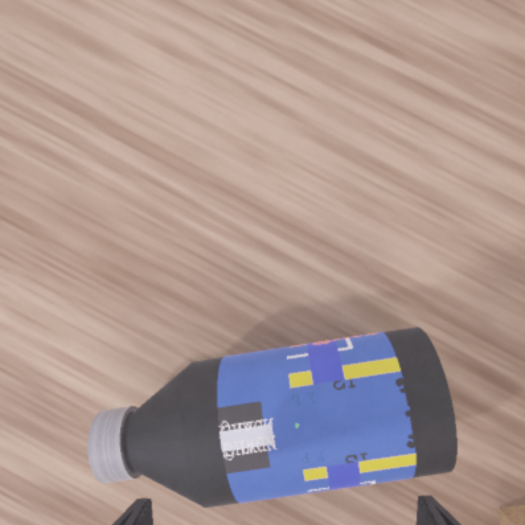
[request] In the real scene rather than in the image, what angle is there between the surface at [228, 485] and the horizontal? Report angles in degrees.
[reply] ~29°
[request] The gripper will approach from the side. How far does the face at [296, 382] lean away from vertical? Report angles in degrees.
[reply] ~51°
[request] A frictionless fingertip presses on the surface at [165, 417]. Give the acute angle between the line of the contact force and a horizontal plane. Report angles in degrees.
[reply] ~47°
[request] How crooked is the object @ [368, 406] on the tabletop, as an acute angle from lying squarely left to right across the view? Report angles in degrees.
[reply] ~9°
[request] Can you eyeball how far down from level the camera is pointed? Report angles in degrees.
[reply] ~83°
